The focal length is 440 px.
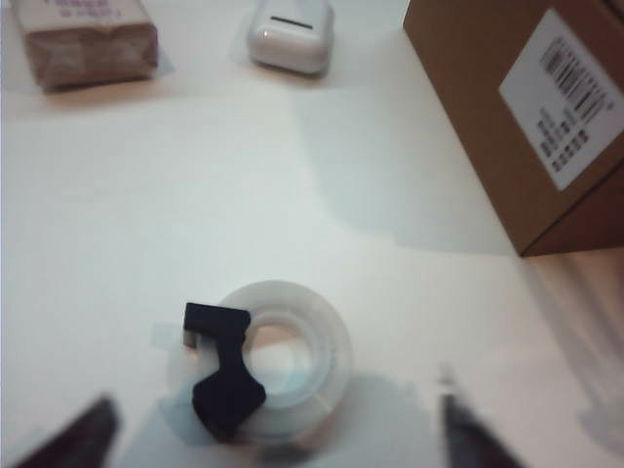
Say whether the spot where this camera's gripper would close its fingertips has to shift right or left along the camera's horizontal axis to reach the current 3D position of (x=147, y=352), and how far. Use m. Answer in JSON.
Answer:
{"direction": "left", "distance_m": 0.047}

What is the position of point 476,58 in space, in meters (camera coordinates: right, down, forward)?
(0.074, -0.084, 0.210)

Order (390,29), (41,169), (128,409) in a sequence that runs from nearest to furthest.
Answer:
(128,409), (41,169), (390,29)

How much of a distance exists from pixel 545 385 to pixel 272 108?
0.171 metres

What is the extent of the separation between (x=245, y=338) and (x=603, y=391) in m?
0.136

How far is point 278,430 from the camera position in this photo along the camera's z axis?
137 millimetres

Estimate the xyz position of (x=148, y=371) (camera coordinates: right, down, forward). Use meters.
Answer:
(-0.055, 0.044, 0.143)

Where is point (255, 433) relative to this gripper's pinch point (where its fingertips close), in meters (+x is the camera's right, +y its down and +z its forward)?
(-0.010, 0.022, 0.040)

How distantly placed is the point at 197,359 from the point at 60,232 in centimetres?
7.2

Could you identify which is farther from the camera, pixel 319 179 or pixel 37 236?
pixel 319 179

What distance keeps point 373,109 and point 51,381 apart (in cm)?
18.7

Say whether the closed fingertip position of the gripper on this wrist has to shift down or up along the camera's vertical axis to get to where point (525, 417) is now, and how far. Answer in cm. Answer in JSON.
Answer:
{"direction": "down", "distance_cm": 2.6}

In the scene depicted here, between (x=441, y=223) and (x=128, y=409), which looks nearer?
(x=128, y=409)

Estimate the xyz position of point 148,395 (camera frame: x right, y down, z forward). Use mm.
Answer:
(-54, 50, 139)

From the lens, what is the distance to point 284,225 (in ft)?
0.606

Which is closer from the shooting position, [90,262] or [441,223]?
[90,262]

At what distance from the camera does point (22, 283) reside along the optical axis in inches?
5.98

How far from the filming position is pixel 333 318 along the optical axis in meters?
0.161

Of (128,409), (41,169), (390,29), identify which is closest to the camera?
(128,409)

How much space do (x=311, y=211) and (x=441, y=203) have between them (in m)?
0.063

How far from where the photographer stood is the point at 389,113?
0.778 feet

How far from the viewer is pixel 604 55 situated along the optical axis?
0.475 ft

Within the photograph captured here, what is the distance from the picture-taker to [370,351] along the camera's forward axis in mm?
160

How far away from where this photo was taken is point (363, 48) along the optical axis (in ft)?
0.873

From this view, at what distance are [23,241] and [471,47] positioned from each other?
8.21 inches

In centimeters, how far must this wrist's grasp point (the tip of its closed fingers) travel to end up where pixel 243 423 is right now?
4.5

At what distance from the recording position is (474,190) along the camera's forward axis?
21.6cm
